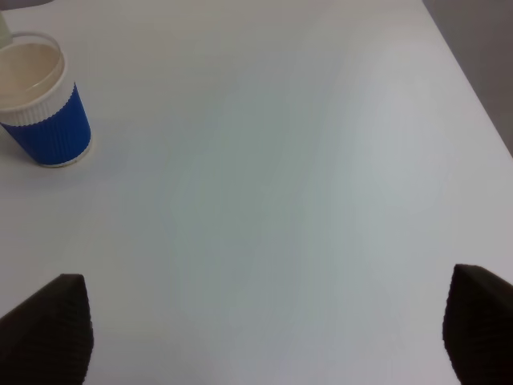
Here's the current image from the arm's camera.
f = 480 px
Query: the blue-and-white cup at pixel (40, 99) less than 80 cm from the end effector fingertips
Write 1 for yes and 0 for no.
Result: 1
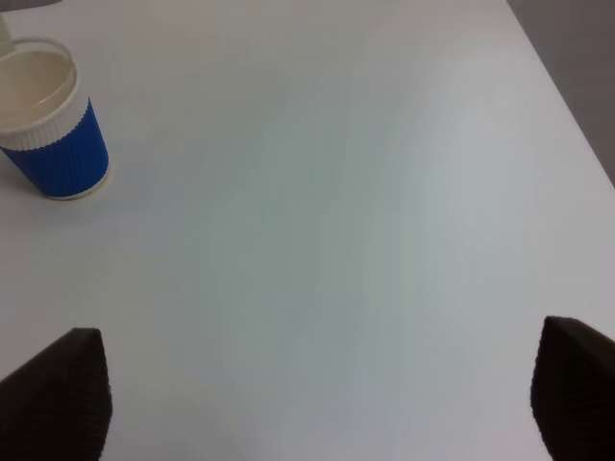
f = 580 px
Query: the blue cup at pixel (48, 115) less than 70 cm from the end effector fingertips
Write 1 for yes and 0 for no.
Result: 1
